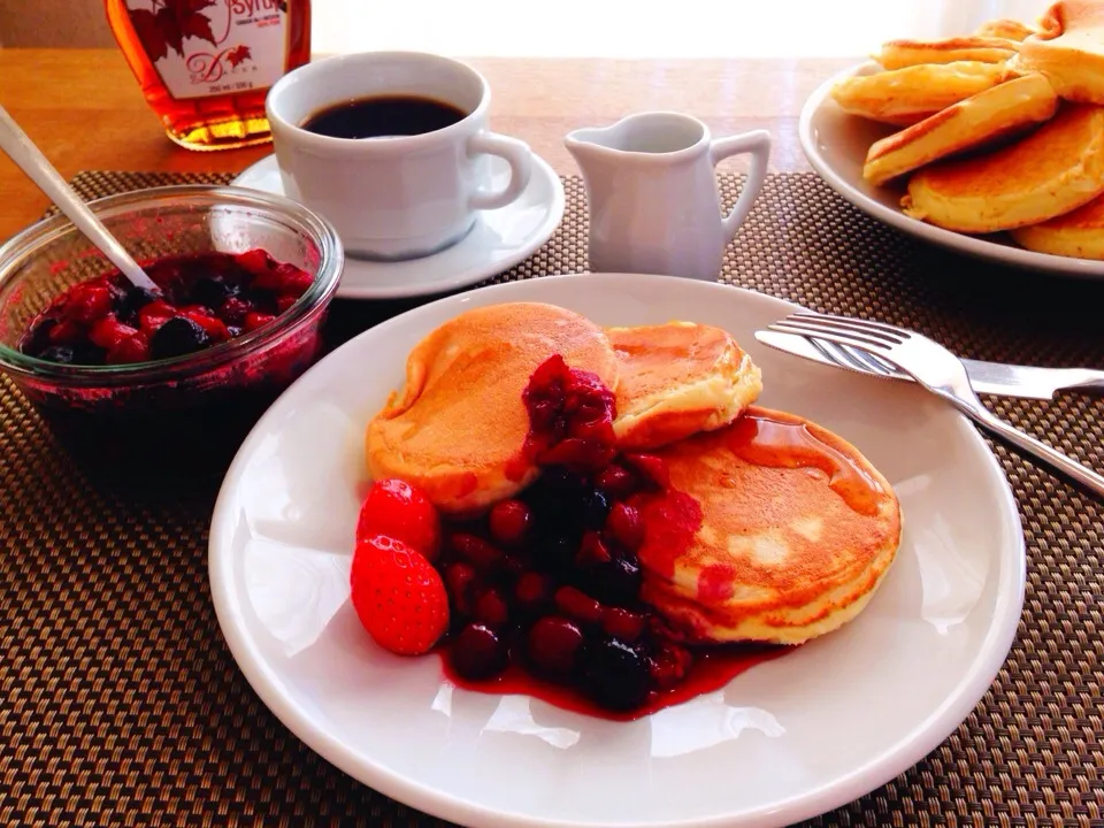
the point at (x=31, y=100) ↔ the blueberry at pixel (x=614, y=674) distance ... 21 in
the strawberry at pixel (x=398, y=596) → the pancake at pixel (x=767, y=533) length ... 4 in
the strawberry at pixel (x=398, y=596) z-depth ... 15 in
